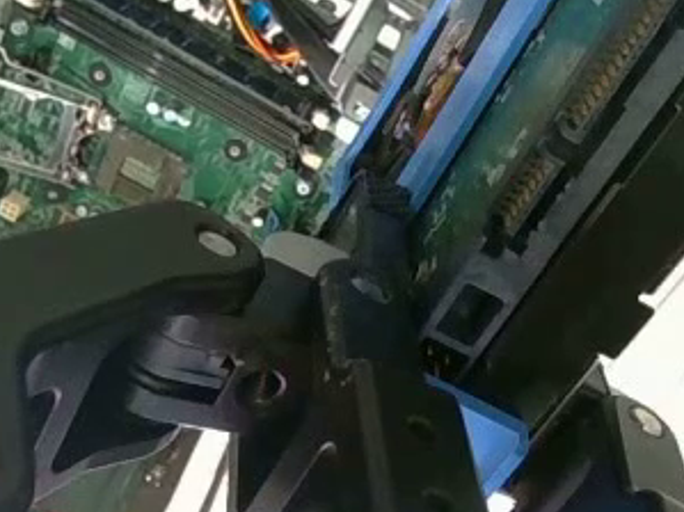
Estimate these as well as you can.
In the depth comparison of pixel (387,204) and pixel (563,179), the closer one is pixel (563,179).
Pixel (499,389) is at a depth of 12.8cm.
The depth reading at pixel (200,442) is 53.2cm.
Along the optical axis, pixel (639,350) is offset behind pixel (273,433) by 39.2cm.
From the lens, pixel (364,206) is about 15.6cm away.
